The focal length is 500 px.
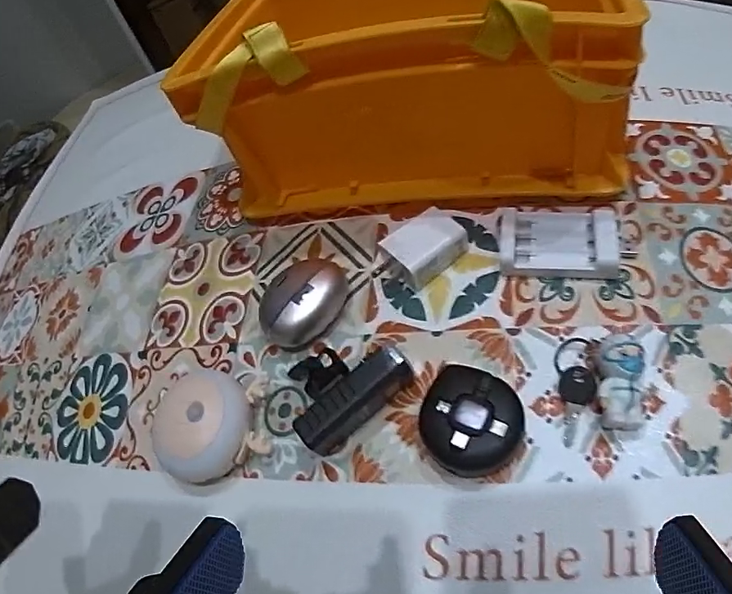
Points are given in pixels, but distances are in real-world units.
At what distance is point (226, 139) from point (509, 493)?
289mm

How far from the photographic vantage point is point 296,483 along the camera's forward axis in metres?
0.274

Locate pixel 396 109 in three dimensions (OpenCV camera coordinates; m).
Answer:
(0.015, -0.115, 0.294)

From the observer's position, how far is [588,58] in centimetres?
23.2

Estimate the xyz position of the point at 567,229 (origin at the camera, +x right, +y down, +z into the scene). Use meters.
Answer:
(0.129, -0.047, 0.309)

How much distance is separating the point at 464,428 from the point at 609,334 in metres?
0.094

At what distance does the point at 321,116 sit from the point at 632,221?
216 mm

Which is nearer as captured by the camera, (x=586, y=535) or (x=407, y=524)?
(x=586, y=535)

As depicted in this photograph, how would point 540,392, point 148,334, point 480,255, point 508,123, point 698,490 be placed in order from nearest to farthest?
point 698,490, point 540,392, point 508,123, point 480,255, point 148,334

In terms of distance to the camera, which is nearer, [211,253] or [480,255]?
[480,255]

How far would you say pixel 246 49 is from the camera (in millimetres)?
268

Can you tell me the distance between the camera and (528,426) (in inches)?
9.96

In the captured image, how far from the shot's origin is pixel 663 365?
247 millimetres

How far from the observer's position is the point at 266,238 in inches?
15.43

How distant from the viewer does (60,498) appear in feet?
1.056

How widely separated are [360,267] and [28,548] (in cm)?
35.3

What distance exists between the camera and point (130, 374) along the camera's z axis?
0.360 meters

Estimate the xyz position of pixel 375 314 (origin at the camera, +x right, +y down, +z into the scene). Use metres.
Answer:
(0.006, 0.011, 0.321)

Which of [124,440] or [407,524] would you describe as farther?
[124,440]

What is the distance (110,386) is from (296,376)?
17.0 centimetres

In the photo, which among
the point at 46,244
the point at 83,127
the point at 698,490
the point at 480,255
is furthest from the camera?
the point at 83,127

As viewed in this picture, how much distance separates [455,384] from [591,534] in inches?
4.13

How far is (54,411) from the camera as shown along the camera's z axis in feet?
1.217
